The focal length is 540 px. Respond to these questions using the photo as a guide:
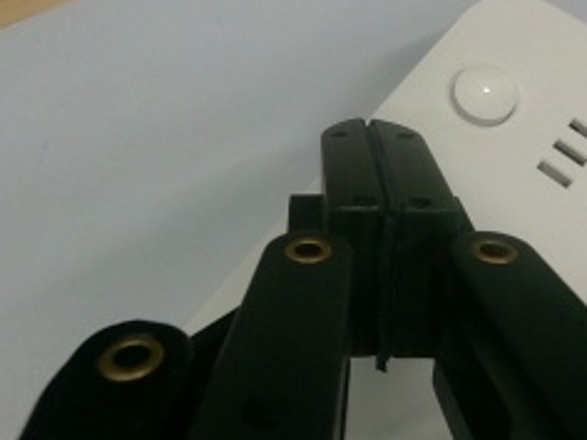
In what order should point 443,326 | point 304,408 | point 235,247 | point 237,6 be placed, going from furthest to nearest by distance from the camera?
point 237,6 > point 235,247 > point 443,326 > point 304,408

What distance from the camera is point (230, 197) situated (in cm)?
15.0

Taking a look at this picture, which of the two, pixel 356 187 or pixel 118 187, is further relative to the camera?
pixel 118 187

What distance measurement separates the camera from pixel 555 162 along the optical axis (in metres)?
0.12

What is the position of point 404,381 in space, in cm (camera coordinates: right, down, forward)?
(1.9, 2.8, 9.3)

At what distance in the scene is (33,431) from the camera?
53 millimetres

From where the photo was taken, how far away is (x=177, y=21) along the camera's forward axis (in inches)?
6.64

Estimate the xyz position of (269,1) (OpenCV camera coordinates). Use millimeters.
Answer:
(-7, -69, 168)

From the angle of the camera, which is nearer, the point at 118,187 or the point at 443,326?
the point at 443,326

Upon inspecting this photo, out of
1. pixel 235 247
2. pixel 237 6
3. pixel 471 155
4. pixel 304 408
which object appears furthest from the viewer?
pixel 237 6

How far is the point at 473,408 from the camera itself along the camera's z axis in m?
0.07

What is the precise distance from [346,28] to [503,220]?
8.3 cm

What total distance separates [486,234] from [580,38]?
0.252 ft

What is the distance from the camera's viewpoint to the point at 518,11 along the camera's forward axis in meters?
0.13

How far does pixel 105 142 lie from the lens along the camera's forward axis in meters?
0.16

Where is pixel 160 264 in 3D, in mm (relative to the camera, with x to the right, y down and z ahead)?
(-35, 12, 147)

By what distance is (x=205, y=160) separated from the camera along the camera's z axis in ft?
0.51

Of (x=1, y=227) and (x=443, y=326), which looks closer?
(x=443, y=326)

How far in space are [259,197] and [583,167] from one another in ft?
0.27

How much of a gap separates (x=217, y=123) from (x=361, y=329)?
3.58 inches

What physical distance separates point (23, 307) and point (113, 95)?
0.06 m

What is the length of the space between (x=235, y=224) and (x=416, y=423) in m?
0.07

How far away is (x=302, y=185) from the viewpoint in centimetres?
15.0
